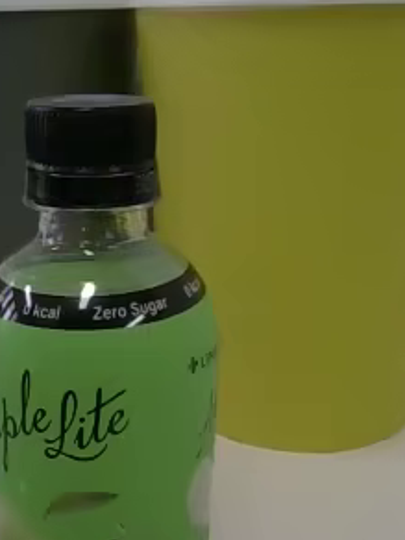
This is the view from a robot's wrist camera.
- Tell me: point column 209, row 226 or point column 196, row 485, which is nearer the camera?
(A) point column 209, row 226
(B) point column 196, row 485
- (B)
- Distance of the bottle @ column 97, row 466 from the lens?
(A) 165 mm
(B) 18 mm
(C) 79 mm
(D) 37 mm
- (A)
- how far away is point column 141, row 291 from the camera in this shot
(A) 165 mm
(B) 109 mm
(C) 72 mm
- (A)
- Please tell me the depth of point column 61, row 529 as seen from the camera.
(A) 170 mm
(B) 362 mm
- (A)
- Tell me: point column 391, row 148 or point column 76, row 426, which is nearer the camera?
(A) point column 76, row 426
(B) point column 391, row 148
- (A)
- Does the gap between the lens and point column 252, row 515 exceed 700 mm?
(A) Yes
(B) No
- (B)
